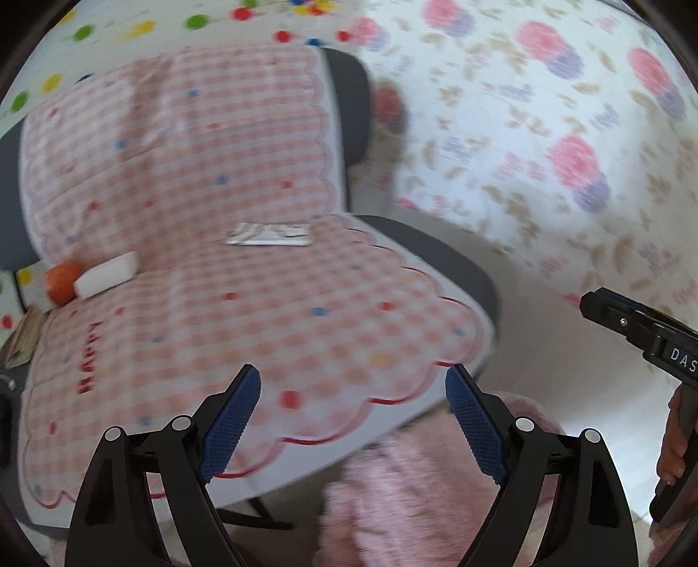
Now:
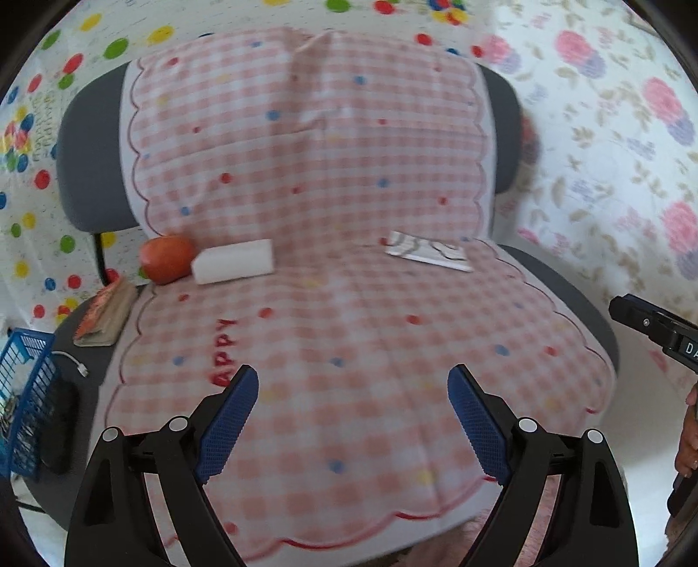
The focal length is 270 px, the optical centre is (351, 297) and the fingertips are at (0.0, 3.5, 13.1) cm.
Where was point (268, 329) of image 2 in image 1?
[118, 323]
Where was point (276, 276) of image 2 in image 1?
[133, 281]
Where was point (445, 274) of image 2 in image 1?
[280, 252]
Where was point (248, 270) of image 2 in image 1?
[113, 280]
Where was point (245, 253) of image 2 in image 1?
[109, 266]
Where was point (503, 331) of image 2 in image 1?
[327, 293]
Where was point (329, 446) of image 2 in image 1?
[140, 404]
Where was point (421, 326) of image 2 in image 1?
[236, 300]
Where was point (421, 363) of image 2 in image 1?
[223, 332]
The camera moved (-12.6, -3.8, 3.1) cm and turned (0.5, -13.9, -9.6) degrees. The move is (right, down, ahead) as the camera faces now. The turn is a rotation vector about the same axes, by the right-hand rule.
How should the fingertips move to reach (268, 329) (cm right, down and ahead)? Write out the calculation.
Same point in image 1: (118, 323)
Lens distortion: too large to triangulate
Depth ≈ 24.2 cm
Right of the camera ≈ -7.7 cm
Down from the camera ≈ 3.0 cm
Offset = (right, down, depth) − fingertips = (-7.7, 3.0, 24.2) − (0.0, 3.5, 13.1) = (-7.7, -0.5, 11.1) cm
Would the fingertips close on that exact spot? no
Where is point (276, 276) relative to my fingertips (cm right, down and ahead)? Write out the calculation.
Same point in image 1: (133, 281)
Lens distortion: too large to triangulate
Depth ≈ 32.0 cm
Right of the camera ≈ -9.2 cm
Down from the camera ≈ -2.6 cm
Offset = (right, down, depth) − fingertips = (-9.2, -2.6, 32.0) − (0.0, 3.5, 13.1) = (-9.2, -6.1, 18.9) cm
Would the fingertips close on that exact spot? no
